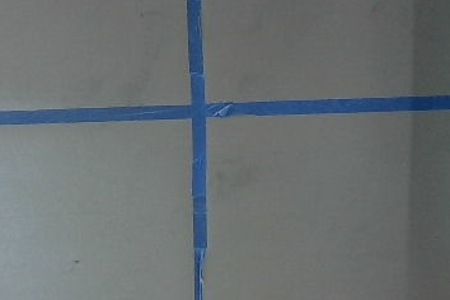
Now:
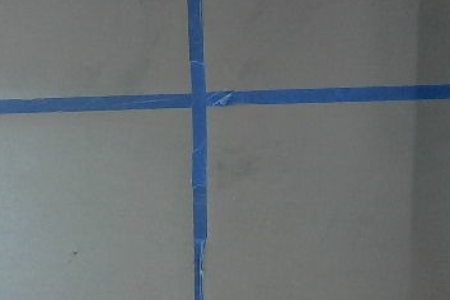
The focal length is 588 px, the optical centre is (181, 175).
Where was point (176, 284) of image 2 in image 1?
[176, 292]
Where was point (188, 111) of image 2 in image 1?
[188, 122]
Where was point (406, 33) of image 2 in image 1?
[401, 46]
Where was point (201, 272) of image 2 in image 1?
[201, 281]
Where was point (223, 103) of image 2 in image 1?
[222, 114]
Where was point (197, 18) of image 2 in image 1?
[197, 31]
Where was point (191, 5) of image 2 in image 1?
[190, 19]
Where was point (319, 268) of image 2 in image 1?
[318, 277]
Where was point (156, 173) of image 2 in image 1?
[157, 183]
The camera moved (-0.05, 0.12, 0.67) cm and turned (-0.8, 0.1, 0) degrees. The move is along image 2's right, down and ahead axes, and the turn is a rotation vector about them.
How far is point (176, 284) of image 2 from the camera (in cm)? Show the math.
In image 1: (176, 292)
Lens distortion: small
With the camera's turn undone = (176, 292) rotated by (0.8, -0.1, 0) degrees = (175, 283)
Shift in x = 175 - 176 = -1 px, too small to triangulate
Estimated depth ~ 44.1 cm
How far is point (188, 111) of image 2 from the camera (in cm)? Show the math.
In image 1: (188, 122)
Lens distortion: small
With the camera's turn undone = (188, 122) rotated by (0.8, -0.1, 0) degrees = (187, 114)
Shift in y = 114 - 111 = 3 px, too small to triangulate
Estimated depth ~ 41.6 cm
